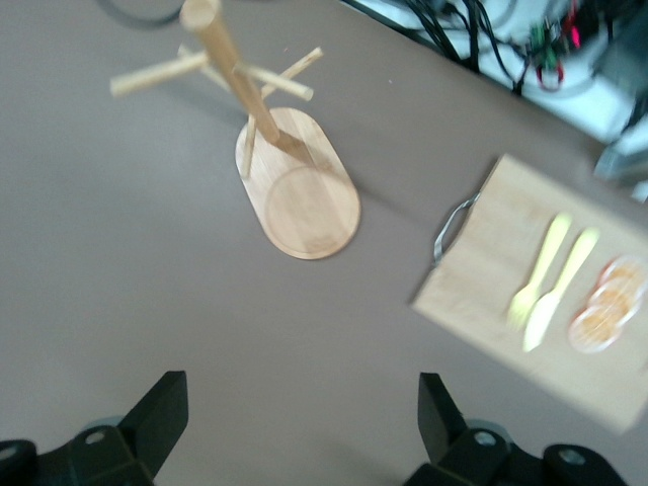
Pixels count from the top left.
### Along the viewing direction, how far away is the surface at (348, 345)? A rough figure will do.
547 millimeters

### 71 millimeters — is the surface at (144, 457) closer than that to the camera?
No

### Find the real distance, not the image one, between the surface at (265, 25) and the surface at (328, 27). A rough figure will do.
90 millimeters

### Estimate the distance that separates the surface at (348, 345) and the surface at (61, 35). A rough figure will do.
612 millimeters

